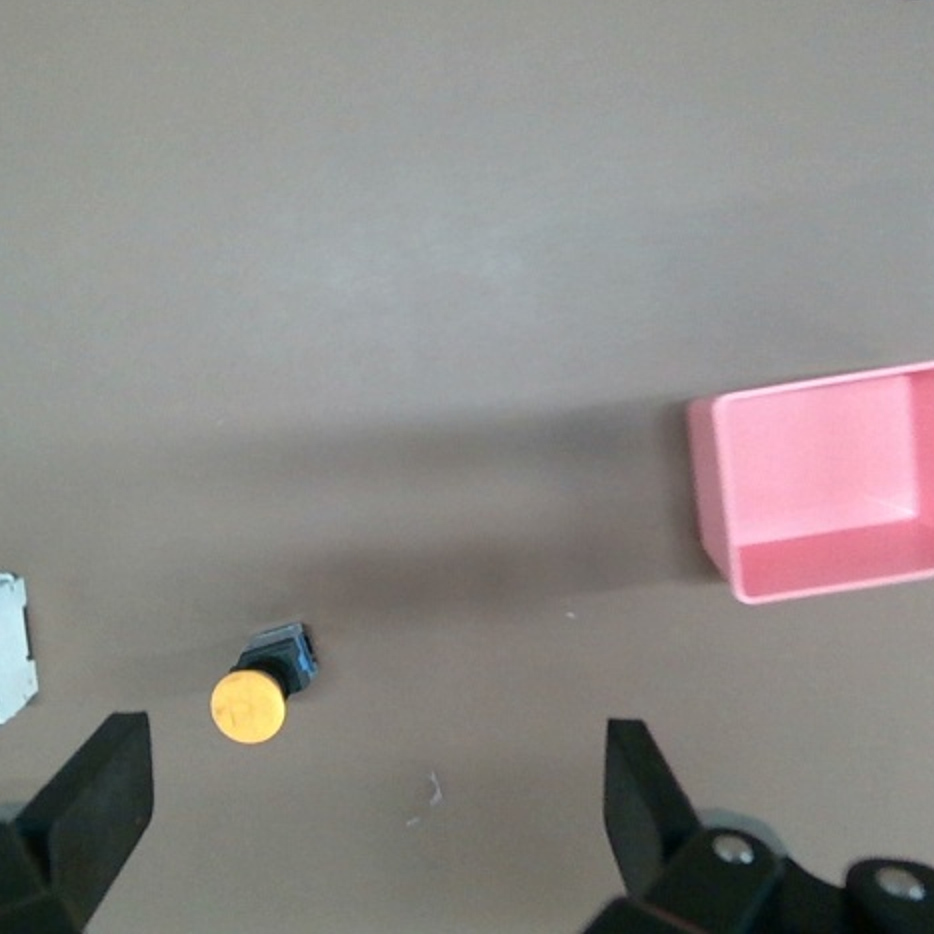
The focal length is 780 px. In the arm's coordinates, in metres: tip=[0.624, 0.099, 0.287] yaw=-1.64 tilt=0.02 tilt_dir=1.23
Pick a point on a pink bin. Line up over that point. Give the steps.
Pink bin: at (865, 479)
Spot straight below the gripper: (421, 501)
Offset right in the picture ~ 0.263 m
Offset up in the picture ~ 0.011 m
Picture right, in the arm's axes = (cos(yaw), sin(yaw)) = (cos(-1.64), sin(-1.64)) = (-0.069, -0.998)
Picture up, in the arm's axes = (-sin(yaw), cos(yaw)) = (0.998, -0.069)
Move = offset right * picture right + offset up * picture up = 0.263 * (-0.069, -0.998) + 0.011 * (0.998, -0.069) = (-0.007, -0.263) m
Target = tip + move = (0.624, 0.099) + (-0.007, -0.263) = (0.617, -0.164) m
Length of the move = sqrt((-0.007)**2 + (-0.263)**2) = 0.263 m
Lined up before moving (within 0.02 m)? 0.263 >= 0.02, so no
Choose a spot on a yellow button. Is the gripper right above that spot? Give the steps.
Yellow button: at (247, 703)
Spot straight below the gripper: (421, 501)
Offset right in the picture ~ -0.089 m
Offset up in the picture ~ -0.090 m
Picture right, in the arm's axes = (cos(yaw), sin(yaw)) = (cos(-1.64), sin(-1.64)) = (-0.069, -0.998)
Picture up, in the arm's axes = (-sin(yaw), cos(yaw)) = (0.998, -0.069)
Move = offset right * picture right + offset up * picture up = -0.089 * (-0.069, -0.998) + (-0.090) * (0.998, -0.069) = (-0.084, 0.095) m
Target = tip + move = (0.624, 0.099) + (-0.084, 0.095) = (0.540, 0.194) m
Length of the move = sqrt((-0.084)**2 + 0.095**2) = 0.127 m
Lined up (within 0.02 m)? 0.127 >= 0.02, so no
